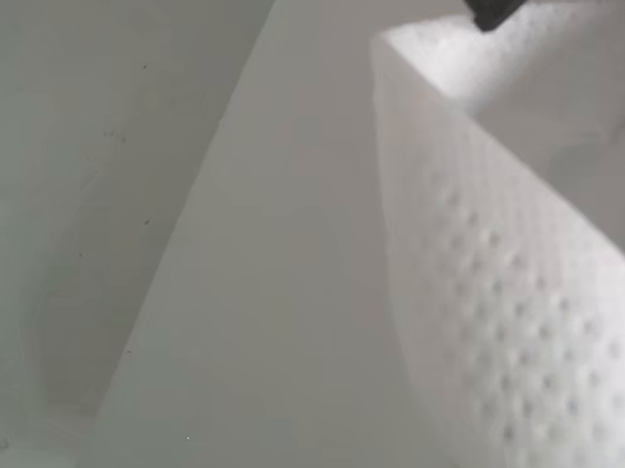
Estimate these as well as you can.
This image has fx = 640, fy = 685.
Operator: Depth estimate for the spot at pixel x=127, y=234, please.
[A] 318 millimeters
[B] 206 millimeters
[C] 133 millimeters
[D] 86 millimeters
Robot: [A] 318 millimeters
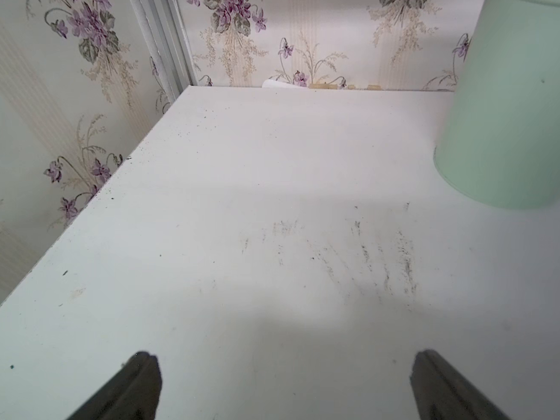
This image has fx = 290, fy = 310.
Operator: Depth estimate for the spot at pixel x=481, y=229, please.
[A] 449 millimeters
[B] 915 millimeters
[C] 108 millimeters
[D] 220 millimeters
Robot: [D] 220 millimeters
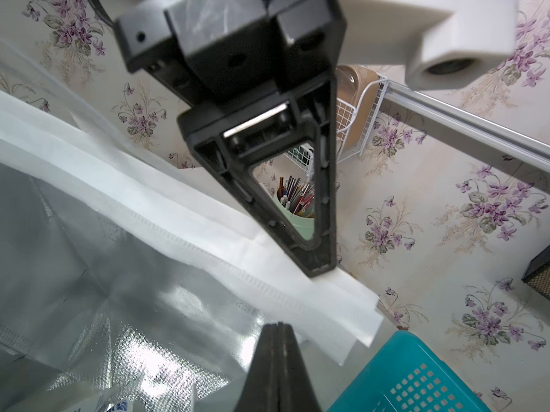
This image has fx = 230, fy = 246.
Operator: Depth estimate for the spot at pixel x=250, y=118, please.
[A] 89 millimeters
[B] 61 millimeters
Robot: [A] 89 millimeters
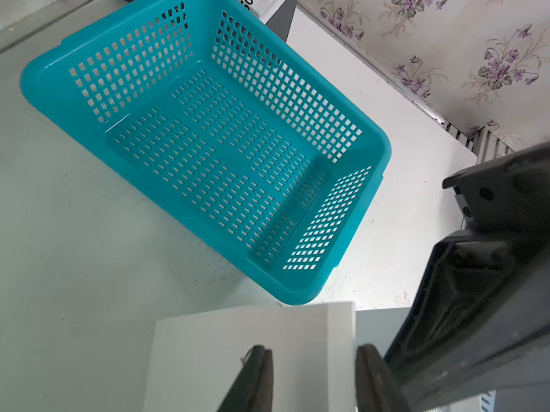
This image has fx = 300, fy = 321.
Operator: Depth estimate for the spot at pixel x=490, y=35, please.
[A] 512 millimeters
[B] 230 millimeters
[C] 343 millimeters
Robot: [A] 512 millimeters
